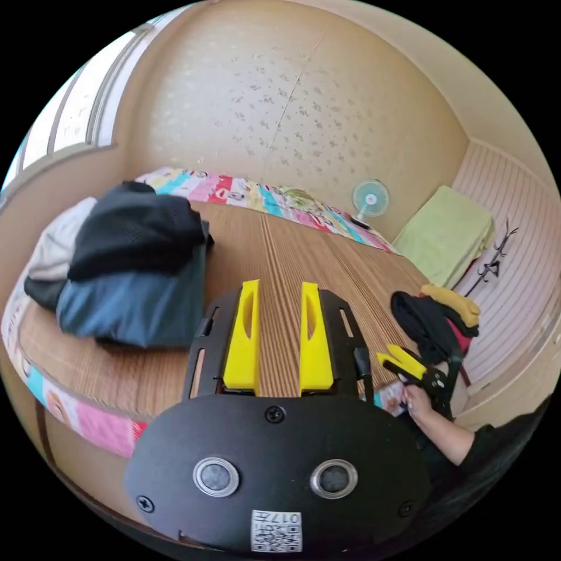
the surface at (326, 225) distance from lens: 109.3 cm
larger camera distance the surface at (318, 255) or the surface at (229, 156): the surface at (229, 156)
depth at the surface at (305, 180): 142.6 cm
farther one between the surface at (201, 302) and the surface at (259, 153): the surface at (259, 153)
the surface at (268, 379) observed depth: 25.1 cm
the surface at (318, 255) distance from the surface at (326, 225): 53.3 cm
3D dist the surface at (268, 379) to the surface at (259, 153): 166.6 cm
